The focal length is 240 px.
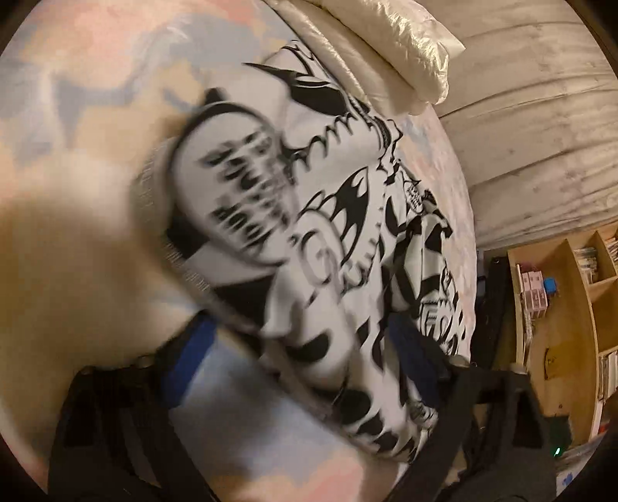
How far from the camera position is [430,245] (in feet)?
0.749

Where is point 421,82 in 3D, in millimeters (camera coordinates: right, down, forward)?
(150, -211, 229)

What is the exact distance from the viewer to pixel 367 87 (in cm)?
24.9

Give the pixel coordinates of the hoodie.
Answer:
(348, 239)

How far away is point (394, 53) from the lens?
0.208 meters

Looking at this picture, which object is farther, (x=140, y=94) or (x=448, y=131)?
(x=448, y=131)

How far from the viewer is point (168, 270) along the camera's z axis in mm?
81

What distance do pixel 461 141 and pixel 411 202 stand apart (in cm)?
127.5

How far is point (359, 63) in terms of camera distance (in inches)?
8.97

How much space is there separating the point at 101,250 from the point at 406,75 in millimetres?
348

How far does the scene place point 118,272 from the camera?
0.066 m

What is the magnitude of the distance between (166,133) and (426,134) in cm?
67.4

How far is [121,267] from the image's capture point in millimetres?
67

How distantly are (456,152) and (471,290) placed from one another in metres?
0.877

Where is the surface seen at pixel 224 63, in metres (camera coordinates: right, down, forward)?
(-0.050, -0.112, 0.110)

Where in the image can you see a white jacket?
(390,43)

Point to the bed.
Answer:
[77, 97]

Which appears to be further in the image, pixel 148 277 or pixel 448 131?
pixel 448 131

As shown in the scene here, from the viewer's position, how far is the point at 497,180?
3.618 feet

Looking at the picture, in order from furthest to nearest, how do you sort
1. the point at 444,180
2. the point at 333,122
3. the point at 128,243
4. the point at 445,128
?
the point at 445,128
the point at 444,180
the point at 333,122
the point at 128,243
